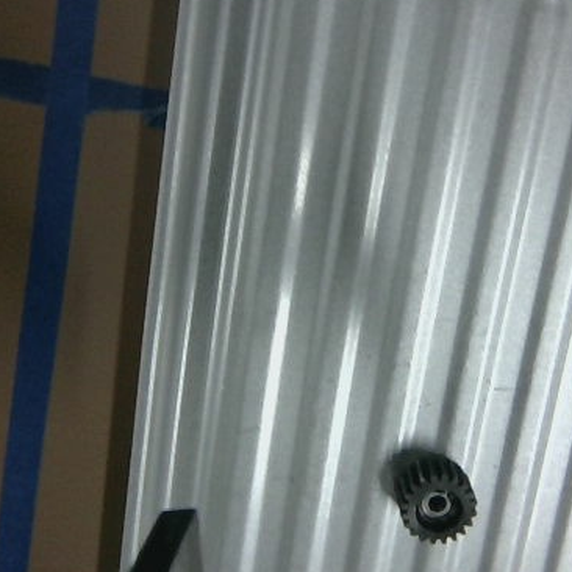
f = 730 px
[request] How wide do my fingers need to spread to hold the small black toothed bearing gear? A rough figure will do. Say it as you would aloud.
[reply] two centimetres
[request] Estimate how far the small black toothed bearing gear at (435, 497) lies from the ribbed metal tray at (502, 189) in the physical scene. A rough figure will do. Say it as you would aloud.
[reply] nine centimetres
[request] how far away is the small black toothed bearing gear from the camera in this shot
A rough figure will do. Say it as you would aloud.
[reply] twenty-one centimetres
